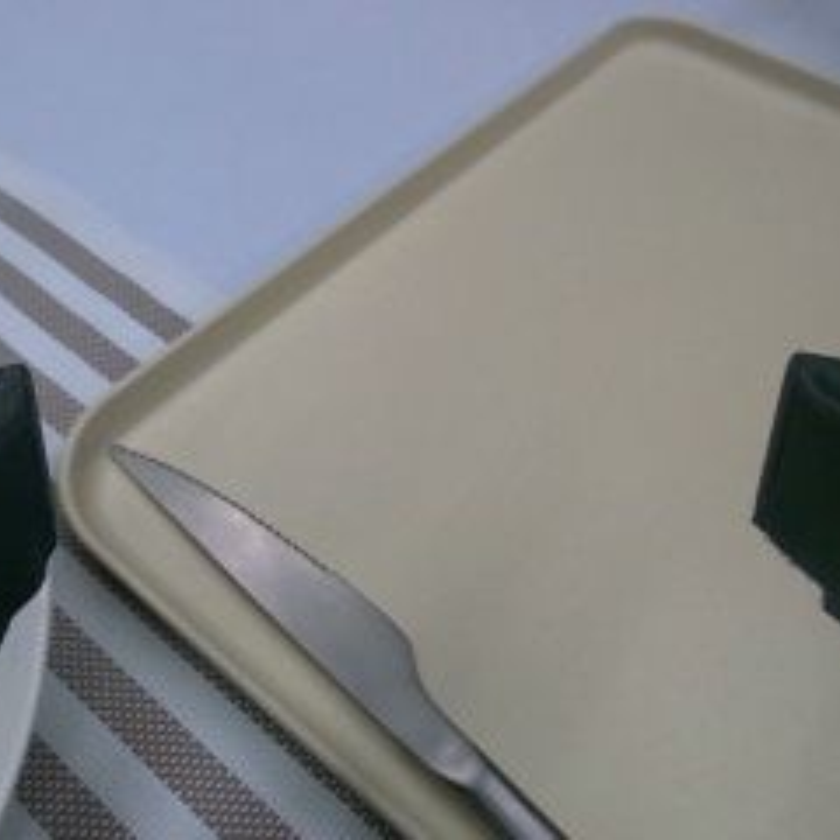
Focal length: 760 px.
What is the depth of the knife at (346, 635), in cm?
19.7
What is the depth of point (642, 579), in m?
0.211
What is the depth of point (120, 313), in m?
0.255
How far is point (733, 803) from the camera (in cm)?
17.7
